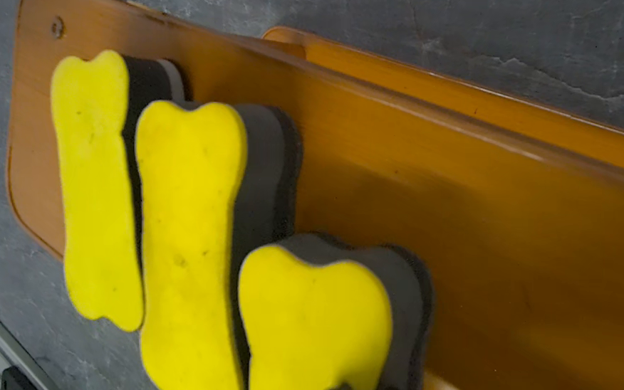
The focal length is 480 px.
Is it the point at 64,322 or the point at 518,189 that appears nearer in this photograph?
the point at 518,189

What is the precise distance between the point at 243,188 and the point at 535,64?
0.17 m

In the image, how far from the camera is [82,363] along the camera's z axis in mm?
490

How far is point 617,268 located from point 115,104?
0.12 m

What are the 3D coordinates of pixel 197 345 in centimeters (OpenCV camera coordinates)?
(-2.7, 3.3, 12.3)

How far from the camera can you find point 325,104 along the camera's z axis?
11.4 centimetres

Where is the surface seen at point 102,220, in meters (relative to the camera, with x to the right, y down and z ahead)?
(-0.058, 0.006, 0.142)

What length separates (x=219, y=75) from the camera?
134 mm

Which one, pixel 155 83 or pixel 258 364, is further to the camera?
pixel 155 83

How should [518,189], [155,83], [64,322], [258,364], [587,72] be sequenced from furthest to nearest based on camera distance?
1. [64,322]
2. [587,72]
3. [155,83]
4. [258,364]
5. [518,189]

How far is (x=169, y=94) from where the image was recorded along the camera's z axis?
0.445ft

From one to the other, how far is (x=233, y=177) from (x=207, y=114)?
0.050 ft

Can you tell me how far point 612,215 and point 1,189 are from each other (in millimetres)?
604

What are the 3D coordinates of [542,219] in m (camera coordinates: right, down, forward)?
(0.044, 0.004, 0.088)

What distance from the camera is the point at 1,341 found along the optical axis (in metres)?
0.59

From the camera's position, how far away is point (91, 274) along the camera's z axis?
0.15 metres

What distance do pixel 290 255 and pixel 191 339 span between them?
0.04 m

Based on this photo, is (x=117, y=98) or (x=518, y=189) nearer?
(x=518, y=189)

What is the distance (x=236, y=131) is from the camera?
10.6 cm

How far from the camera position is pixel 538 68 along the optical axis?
0.21m

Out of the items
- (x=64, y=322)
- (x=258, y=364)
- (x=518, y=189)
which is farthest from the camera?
(x=64, y=322)

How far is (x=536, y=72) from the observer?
0.21 m

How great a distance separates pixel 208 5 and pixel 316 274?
0.928 ft
